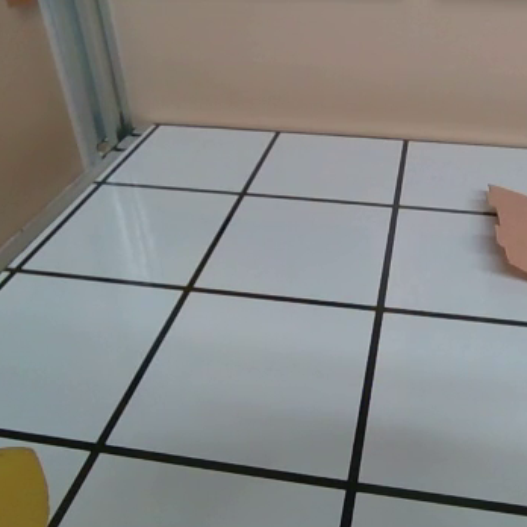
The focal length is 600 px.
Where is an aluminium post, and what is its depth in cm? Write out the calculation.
Position in the image: (77, 32)
Endpoints: (47, 34), (111, 17)
Apparent size = √((111 - 47)² + (34 - 17)²) = 66 px
Real size ≈ 5.2 cm
Distance from the camera = focal length · real size / apparent size = 600 · 5.2 / 66 = 47.3 cm
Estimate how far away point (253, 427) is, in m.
0.24
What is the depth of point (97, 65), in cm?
48.3
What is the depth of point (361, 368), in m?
0.27
